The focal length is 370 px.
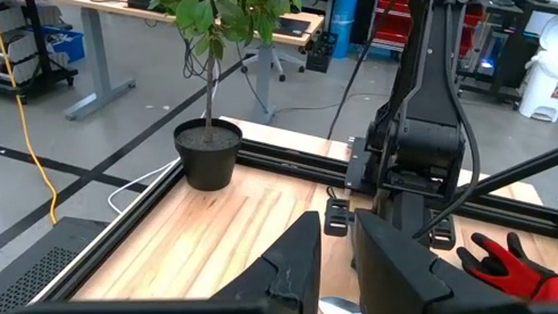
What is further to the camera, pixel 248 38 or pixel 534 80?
pixel 534 80

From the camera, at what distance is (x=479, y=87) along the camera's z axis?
3.846 meters

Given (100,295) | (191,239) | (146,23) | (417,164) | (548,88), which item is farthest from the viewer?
(146,23)

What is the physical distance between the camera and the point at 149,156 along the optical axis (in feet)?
7.523

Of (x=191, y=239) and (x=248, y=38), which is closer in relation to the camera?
(x=248, y=38)

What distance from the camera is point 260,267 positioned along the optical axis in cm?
7.1

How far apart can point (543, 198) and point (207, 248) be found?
7.802 ft

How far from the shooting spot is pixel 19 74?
101.95 inches

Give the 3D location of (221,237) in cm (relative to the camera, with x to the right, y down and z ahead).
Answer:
(-9.1, 12.8, 59.1)

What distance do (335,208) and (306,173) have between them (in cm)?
21.7

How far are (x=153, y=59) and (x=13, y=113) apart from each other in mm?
1408

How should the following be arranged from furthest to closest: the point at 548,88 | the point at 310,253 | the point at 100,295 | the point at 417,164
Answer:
the point at 548,88 → the point at 100,295 → the point at 417,164 → the point at 310,253

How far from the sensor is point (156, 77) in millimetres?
3316

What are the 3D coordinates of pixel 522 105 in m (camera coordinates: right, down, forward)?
(2.415, -0.515, 3.479)

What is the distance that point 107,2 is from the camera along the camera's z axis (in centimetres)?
213.7

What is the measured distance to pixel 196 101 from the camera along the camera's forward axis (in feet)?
9.835

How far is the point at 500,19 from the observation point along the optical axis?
11.708ft

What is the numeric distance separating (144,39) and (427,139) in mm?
4325

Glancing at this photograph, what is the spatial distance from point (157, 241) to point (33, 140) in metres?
2.177

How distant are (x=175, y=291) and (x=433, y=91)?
408mm

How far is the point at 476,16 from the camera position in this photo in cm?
374.0

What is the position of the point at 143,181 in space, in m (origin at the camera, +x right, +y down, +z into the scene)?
(-0.739, 0.136, 2.076)
